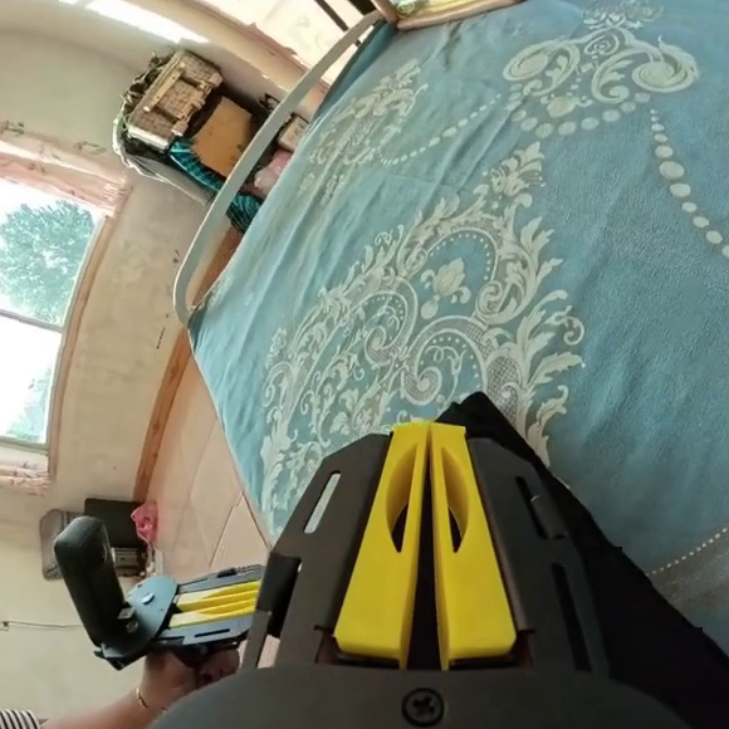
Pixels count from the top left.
<question>I need to know which of point (289,140) and point (659,497) is farther from the camera.</question>
<answer>point (289,140)</answer>
<question>What's the z-distance of point (512,189) from the camera (mm)? Number only.</question>
<answer>356</answer>
<question>Tell me how far it is between point (289,140) and point (659,497). (Unit: mm) Number only.</question>
<answer>2569</answer>
<question>For the log: distance between point (257,172) and point (684,556) (mm)? Number only.</question>
<answer>2728</answer>
<question>How far from point (556,471) is point (675,493) (mm)? Number only.</question>
<answer>93</answer>
<question>What is the range offset of point (257,172) behind point (684,556) (mm)? Number only.</question>
<answer>2106</answer>
<question>Please identify which of point (556,471) and point (675,493) is nearest the camera.</question>
<answer>point (675,493)</answer>
